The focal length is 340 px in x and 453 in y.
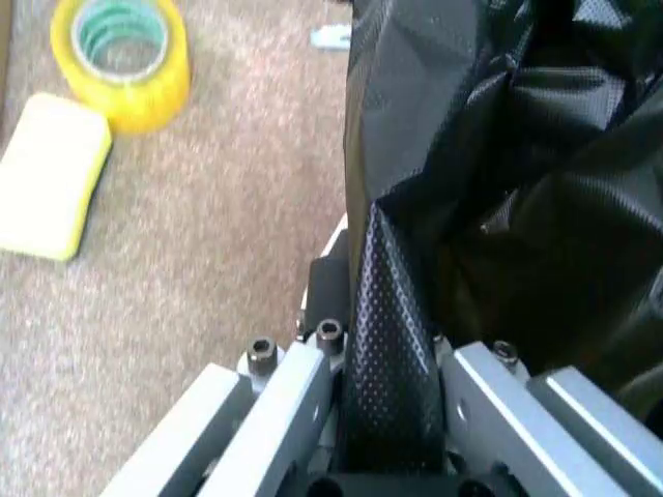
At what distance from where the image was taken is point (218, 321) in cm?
31.0

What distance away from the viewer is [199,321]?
0.31m

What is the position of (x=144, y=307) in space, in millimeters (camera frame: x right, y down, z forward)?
(-166, 37, 297)

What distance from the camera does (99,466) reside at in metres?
0.28

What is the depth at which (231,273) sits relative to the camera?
1.042 ft

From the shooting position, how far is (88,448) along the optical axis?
0.28 metres

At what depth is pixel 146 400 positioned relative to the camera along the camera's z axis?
0.955 feet

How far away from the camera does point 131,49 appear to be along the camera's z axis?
0.33 meters

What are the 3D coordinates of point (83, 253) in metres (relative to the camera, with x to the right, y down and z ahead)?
(-0.222, 0.001, 0.297)

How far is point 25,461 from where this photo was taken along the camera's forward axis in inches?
10.74

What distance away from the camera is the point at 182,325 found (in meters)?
0.30
